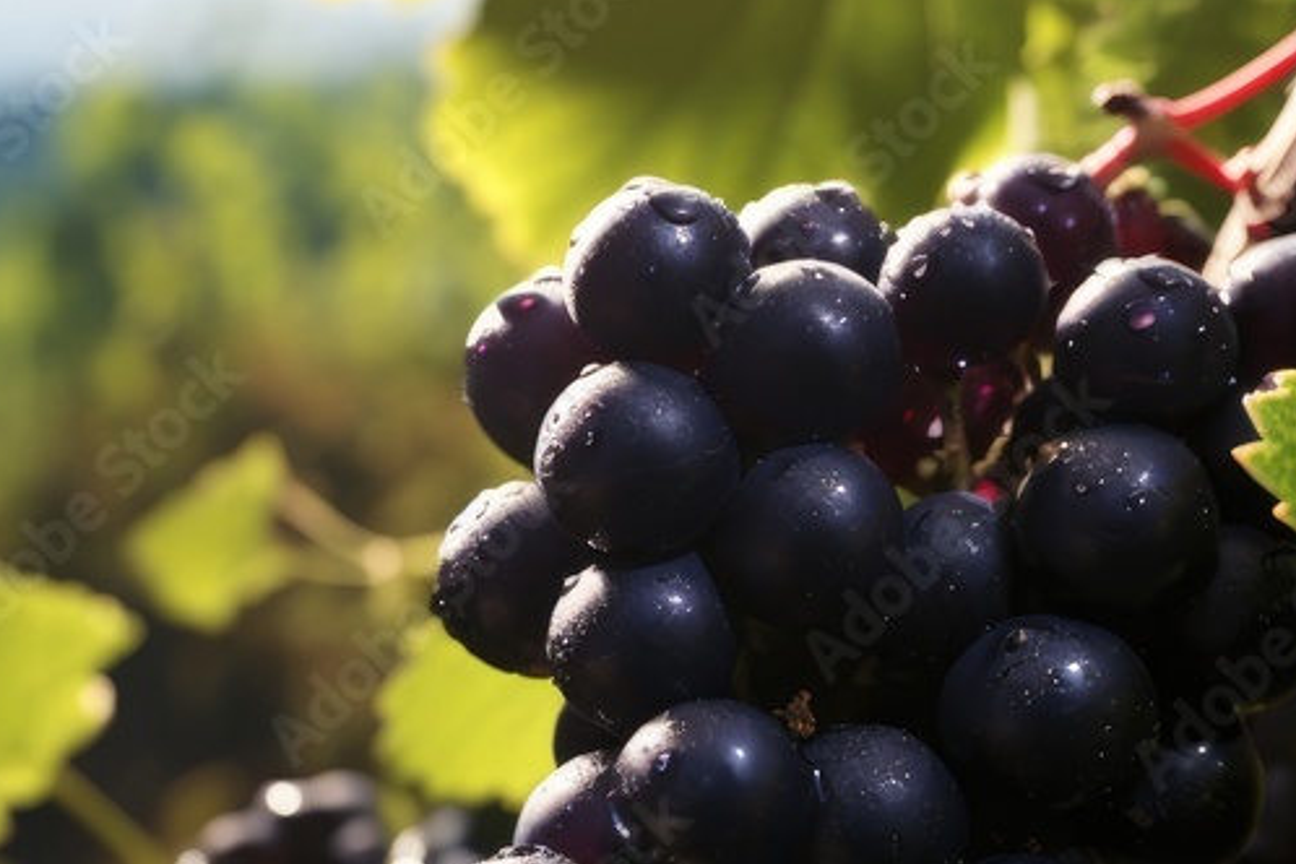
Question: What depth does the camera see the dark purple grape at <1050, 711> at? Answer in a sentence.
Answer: Looking through the camera, the dark purple grape at <1050, 711> is about 170 mm away.

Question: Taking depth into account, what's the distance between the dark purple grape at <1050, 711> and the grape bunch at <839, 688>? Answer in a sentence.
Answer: The actual distance between the dark purple grape at <1050, 711> and the grape bunch at <839, 688> is close to 21 mm.

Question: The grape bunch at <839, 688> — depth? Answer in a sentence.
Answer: The range from the camera to the grape bunch at <839, 688> is 185 mm.

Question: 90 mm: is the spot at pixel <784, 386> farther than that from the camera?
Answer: yes

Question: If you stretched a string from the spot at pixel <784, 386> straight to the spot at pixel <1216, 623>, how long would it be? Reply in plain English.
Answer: Straight-line distance, the spot at pixel <784, 386> to the spot at pixel <1216, 623>: 38 mm.

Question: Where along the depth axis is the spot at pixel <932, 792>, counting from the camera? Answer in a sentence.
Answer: The spot at pixel <932, 792> has a depth from the camera of 172 mm.

